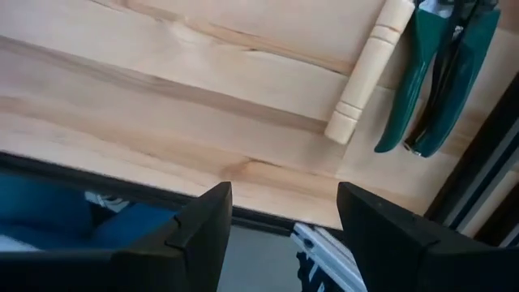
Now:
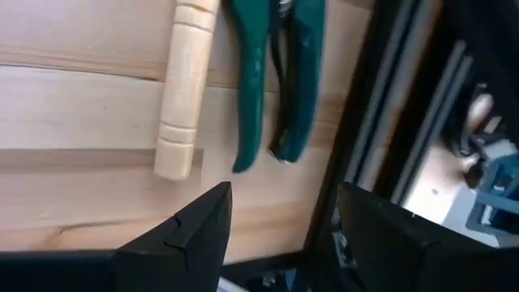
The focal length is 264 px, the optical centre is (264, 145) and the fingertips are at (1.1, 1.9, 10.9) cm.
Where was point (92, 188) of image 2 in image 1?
[276, 137]
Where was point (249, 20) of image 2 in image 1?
[424, 40]
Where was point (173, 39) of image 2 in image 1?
[366, 47]
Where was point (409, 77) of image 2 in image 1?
out of view
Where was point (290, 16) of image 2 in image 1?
[459, 40]
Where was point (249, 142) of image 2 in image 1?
[393, 131]
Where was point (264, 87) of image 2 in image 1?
[418, 94]
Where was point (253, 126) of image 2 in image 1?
[401, 120]
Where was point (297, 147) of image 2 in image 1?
[431, 145]
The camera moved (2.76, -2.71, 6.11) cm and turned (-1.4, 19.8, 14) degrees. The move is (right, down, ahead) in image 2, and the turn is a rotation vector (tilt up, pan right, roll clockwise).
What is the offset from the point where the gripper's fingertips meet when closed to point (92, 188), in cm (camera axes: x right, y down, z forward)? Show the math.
Match in image 1: (276, 137)
Lens distortion: small
Corrected for the turn = (276, 137) rotated by (1.4, -19.8, -14) degrees = (180, 139)
Shift in x = 180 - 92 = 88 px
Pixels from centre = 180 - 264 = -84 px
Depth = (focal length * move right - pixels from centre * move ahead) / shift = (264 * 2.76 - (-84) * 6.11) / 88 = (728.64 - (-513.24)) / 88 = 1241.88 / 88 = 14.1 cm
Right of the camera ~ -9.4 cm
Down from the camera ~ 2.3 cm
Offset = (right, down, depth) - fingertips = (-9.4, 2.3, 14.1) - (1.1, 1.9, 10.9) = (-10.5, 0.4, 3.2) cm
If I closed now, would that point be between the fingertips? no
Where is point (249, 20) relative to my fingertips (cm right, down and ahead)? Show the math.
Match in image 1: (424, 40)
Lens distortion: small
Corrected for the turn = (424, 40) rotated by (1.4, -19.8, -14) degrees = (293, 23)
Shift in x = 293 - 249 = 44 px
Pixels from centre = 293 - 264 = 29 px
Depth = (focal length * move right - pixels from centre * move ahead) / shift = (264 * 2.76 - 29 * 6.11) / 44 = (728.64 - 177.19) / 44 = 551.45 / 44 = 12.5 cm
Right of the camera = (x - centre x) * depth / focal length = (249 - 264) * 12.5 / 264 = -0.7 cm
Down from the camera = (y - centre y) * depth / focal length = (20 - 145) * 12.5 / 264 = -5.9 cm
Offset = (right, down, depth) - fingertips = (-0.7, -5.9, 12.5) - (1.1, 1.9, 10.9) = (-1.8, -7.8, 1.6) cm
If I closed now, would that point be between the fingertips? no
